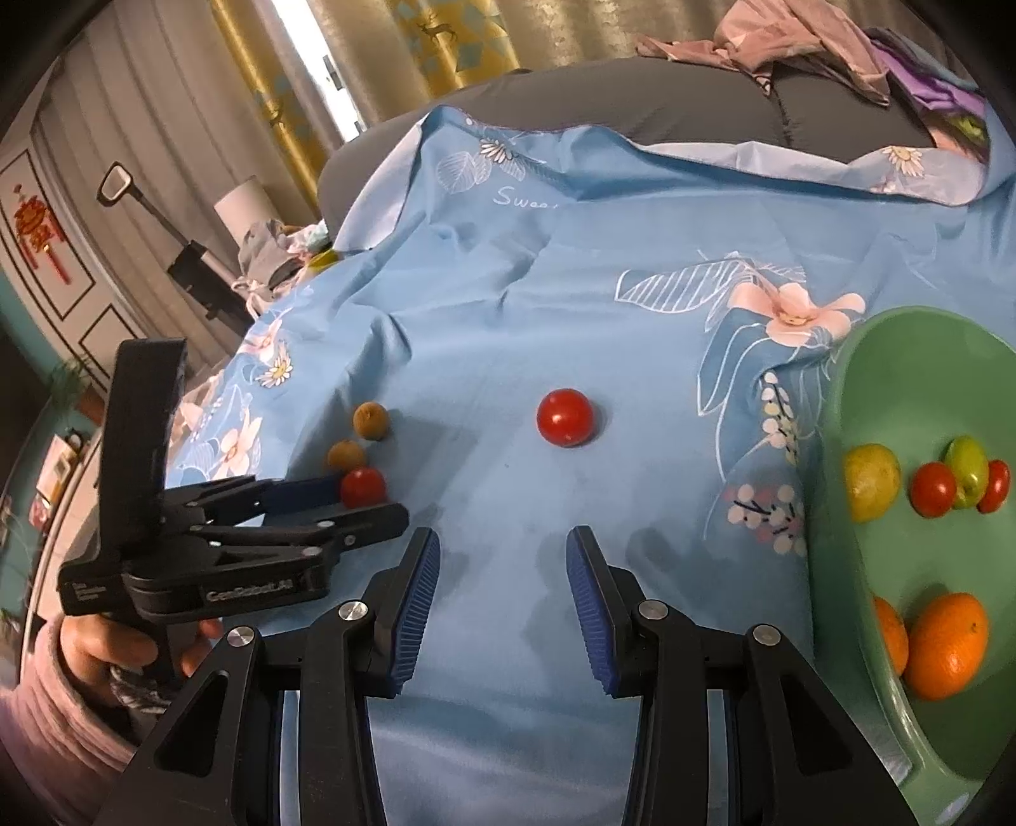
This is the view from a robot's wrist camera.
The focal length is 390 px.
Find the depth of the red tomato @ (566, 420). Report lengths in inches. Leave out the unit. 7.8
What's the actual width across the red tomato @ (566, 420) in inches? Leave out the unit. 1.2
